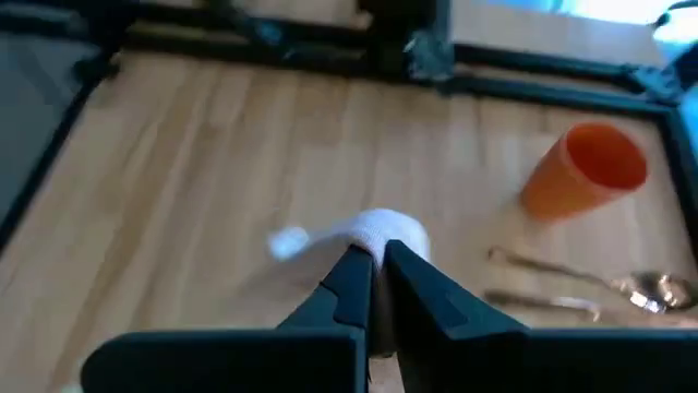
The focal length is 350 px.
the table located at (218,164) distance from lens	389 millimeters
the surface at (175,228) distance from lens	360 millimeters
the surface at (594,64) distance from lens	475 millimeters
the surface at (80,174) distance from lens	377 millimeters
